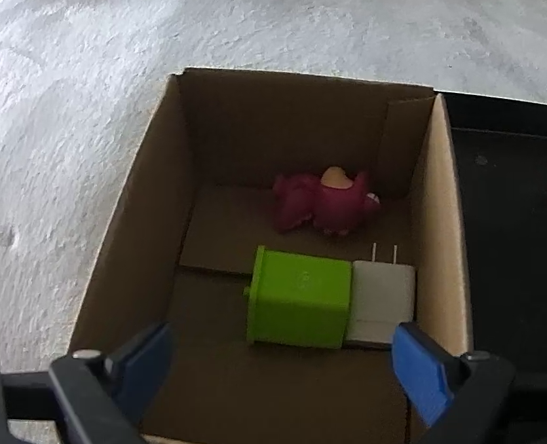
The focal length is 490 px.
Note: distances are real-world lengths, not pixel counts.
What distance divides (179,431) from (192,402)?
1.8 cm

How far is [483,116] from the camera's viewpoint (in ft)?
1.190

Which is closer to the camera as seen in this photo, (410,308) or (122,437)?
(122,437)

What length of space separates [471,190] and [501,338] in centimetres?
11.8

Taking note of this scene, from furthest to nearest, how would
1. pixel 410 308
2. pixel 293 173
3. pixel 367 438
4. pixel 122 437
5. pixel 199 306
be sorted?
pixel 293 173 > pixel 199 306 > pixel 410 308 > pixel 367 438 > pixel 122 437

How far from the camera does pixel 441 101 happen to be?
250mm

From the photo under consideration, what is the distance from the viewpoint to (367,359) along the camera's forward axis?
0.848ft

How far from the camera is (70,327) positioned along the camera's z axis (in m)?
0.297

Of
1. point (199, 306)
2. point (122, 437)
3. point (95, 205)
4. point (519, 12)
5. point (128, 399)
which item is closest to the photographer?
point (122, 437)

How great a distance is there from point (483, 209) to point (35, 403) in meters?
0.316

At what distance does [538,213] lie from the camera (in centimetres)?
32.0

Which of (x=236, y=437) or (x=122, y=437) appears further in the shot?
(x=236, y=437)

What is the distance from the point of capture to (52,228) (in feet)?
1.136

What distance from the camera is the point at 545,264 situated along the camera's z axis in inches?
11.61

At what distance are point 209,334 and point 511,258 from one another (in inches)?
8.05

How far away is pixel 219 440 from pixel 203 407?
0.021 metres

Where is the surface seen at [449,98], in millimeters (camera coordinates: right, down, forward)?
(140, -98, 358)

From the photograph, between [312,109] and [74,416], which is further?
[312,109]

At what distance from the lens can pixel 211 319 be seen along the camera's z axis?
0.282 metres

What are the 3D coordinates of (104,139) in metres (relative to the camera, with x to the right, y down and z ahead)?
(-0.148, -0.072, 0.404)

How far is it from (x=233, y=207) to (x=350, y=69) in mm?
212

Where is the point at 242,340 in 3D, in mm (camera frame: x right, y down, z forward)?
(-18, 68, 272)

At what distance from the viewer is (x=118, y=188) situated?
0.365 metres
